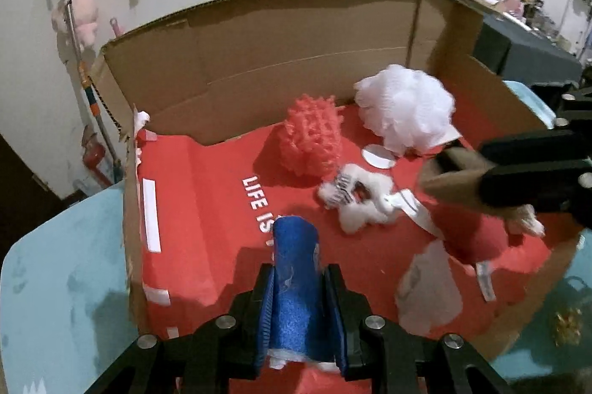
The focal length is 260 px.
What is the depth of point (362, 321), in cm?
7.8
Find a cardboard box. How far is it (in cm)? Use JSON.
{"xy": [259, 49], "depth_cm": 18.2}
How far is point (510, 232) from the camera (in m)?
0.19
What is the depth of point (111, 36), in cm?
60.1
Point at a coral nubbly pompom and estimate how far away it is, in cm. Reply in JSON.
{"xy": [311, 146], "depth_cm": 17.5}
